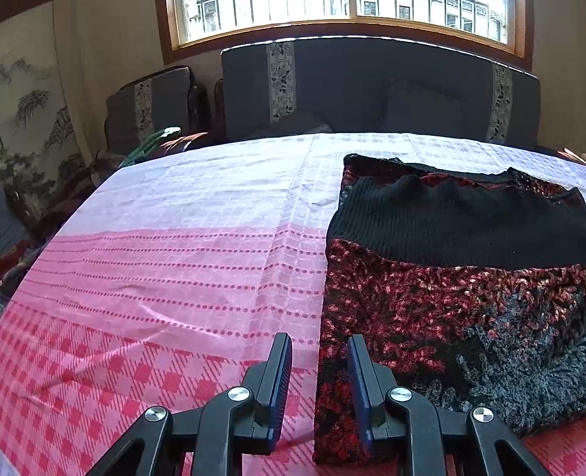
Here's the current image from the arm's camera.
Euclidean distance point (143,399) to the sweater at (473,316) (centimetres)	22
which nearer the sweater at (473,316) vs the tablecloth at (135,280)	sweater
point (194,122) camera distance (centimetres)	121
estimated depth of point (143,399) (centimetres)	14
